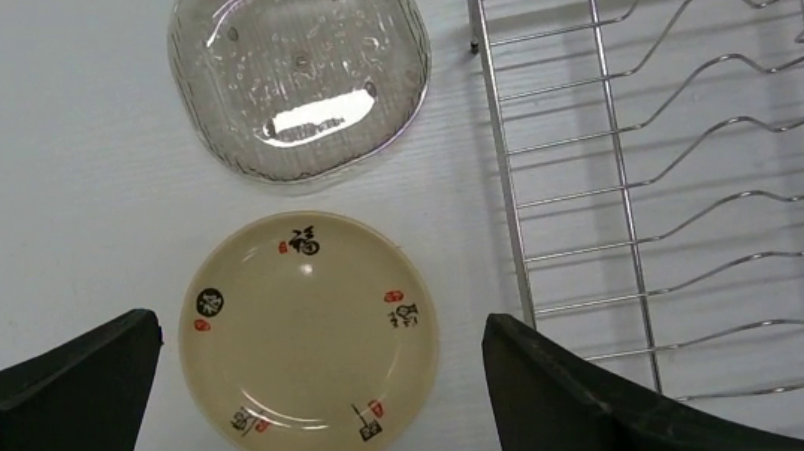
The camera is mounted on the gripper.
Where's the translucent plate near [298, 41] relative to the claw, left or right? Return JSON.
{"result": "left"}
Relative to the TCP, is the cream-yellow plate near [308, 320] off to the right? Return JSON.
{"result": false}
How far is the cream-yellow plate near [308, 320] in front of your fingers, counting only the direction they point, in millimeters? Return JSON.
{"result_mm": 114}
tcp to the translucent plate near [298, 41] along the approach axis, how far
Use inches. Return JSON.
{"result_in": 9.5}
